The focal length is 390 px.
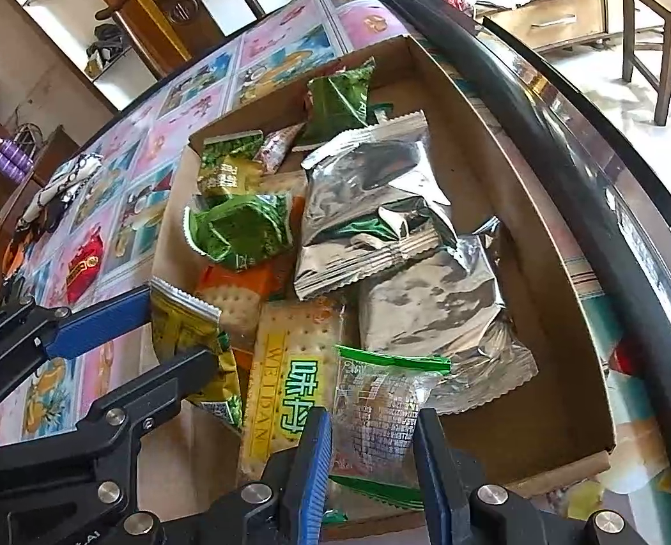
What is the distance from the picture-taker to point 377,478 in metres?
0.109

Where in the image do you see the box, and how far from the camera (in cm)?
(509, 234), 16.9 cm

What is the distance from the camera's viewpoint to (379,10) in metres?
0.386

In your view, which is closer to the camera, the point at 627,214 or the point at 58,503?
the point at 58,503

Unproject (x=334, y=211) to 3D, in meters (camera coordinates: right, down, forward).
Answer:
(-0.001, -0.026, 0.167)

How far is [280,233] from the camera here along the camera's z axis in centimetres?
19.5

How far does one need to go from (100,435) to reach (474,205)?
191 millimetres

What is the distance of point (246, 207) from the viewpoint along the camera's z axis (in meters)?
0.190

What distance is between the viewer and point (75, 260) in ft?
1.203

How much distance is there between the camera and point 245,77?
450mm

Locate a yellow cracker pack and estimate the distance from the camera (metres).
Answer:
(288,387), 0.160 metres

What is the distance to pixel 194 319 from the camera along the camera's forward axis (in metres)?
0.143

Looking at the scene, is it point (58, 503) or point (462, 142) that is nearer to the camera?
point (58, 503)

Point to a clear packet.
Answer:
(384, 406)

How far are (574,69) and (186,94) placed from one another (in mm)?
1540

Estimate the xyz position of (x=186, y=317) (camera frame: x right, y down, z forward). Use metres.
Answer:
(-0.059, 0.017, 0.145)

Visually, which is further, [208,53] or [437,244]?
[208,53]

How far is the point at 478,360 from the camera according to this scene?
0.125m

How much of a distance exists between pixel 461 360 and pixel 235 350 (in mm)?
111

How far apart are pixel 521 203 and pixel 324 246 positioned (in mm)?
85
